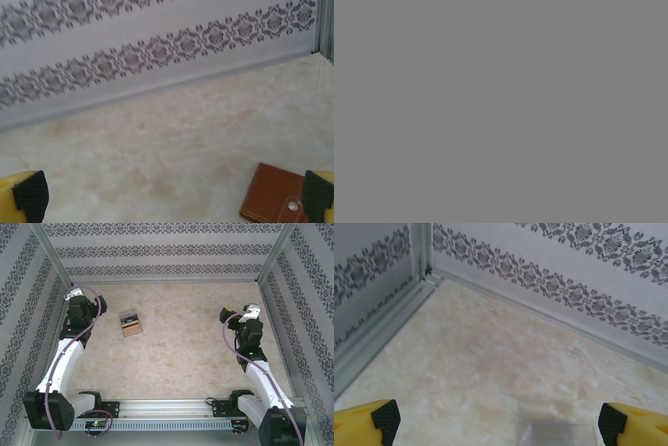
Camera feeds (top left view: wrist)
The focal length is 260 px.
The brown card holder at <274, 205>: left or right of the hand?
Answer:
right
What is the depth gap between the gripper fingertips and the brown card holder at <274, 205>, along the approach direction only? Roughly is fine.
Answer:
14 centimeters
